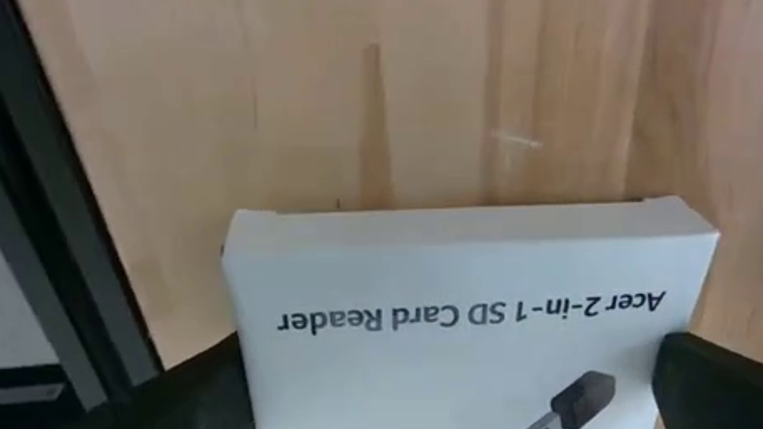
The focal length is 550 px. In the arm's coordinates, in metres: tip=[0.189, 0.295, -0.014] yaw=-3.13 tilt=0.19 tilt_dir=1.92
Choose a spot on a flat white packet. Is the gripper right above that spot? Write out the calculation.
Flat white packet: pixel (463, 378)
Spot straight below the gripper: (472, 361)
Error right in the image ≈ -0.003 m
Error up in the image ≈ 0.003 m
Image right, in the arm's axes = (cos(yaw), sin(yaw)) = (cos(-3.13), sin(-3.13)) = (-1.000, -0.012)
Image up, in the arm's axes = (-sin(yaw), cos(yaw)) = (0.012, -1.000)
Move = error right × image right + error up × image up = -0.003 × (-1.000, -0.012) + 0.003 × (0.012, -1.000) = (0.003, -0.003) m
Goal = tip + move = (0.189, 0.295) + (0.003, -0.003) = (0.192, 0.292) m
Length of the move = √(0.003² + (-0.003)²) = 0.004 m
Lined up (within 0.02 m)? 0.004 < 0.02, so yes
